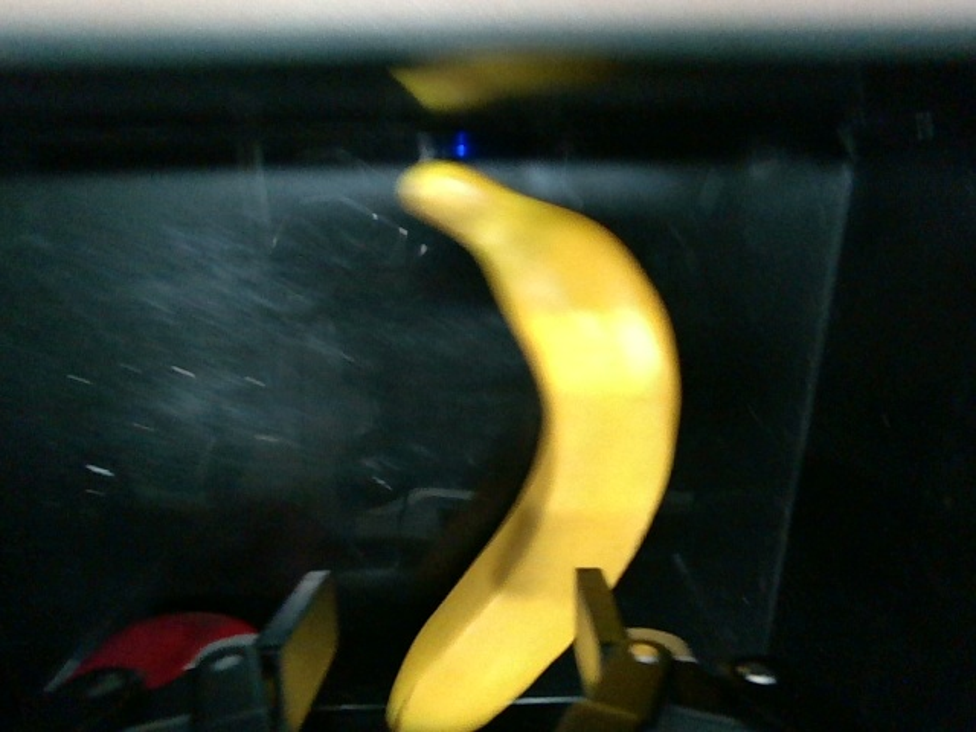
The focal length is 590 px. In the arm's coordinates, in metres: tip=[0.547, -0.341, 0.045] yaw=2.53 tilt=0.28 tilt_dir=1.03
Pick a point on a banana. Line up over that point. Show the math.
Banana: at (584, 313)
Going straight down, the gripper lands at: (460, 501)
Error right in the picture ≈ 0.036 m
Error up in the picture ≈ 0.075 m
Picture right, in the arm's axes = (cos(yaw), sin(yaw)) = (cos(2.53), sin(2.53)) = (-0.819, 0.574)
Picture up, in the arm's axes = (-sin(yaw), cos(yaw)) = (-0.574, -0.819)
Move = error right × picture right + error up × picture up = 0.036 × (-0.819, 0.574) + 0.075 × (-0.574, -0.819) = (-0.073, -0.041) m
New position = tip + move = (0.547, -0.341) + (-0.073, -0.041) = (0.474, -0.382) m
Length of the move = √((-0.073)² + (-0.041)²) = 0.084 m
Lined up to begin with (within 0.02 m)? 0.084 ≥ 0.02, so no
